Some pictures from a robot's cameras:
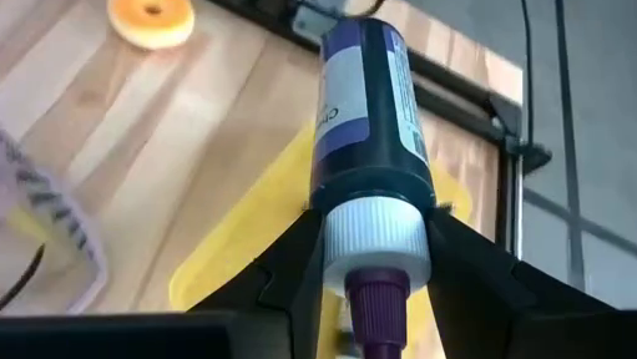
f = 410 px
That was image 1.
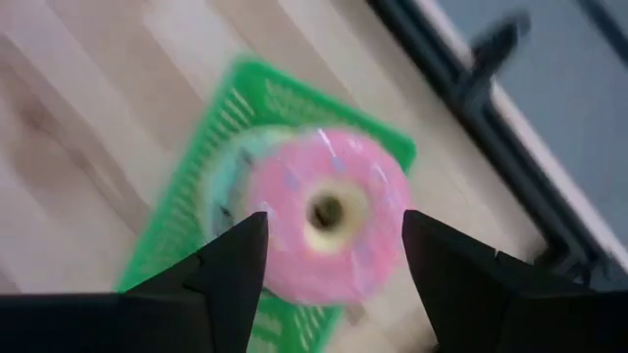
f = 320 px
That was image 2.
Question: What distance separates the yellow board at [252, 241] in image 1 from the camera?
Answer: Around 39.7 centimetres.

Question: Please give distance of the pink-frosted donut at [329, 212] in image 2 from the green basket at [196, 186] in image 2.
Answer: 7.4 centimetres or so.

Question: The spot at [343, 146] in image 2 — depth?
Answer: I'd estimate 14.3 centimetres.

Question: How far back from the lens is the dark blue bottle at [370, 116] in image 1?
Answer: Its depth is about 11.4 centimetres.

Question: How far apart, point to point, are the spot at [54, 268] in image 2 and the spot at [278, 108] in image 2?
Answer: Around 18.9 centimetres.

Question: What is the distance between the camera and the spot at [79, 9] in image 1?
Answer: Roughly 43.4 centimetres from the viewpoint.

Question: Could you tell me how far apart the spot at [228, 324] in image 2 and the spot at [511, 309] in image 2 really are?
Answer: Roughly 5.6 centimetres.

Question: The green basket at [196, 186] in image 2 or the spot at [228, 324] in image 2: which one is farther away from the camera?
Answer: I'd go with the green basket at [196, 186] in image 2.

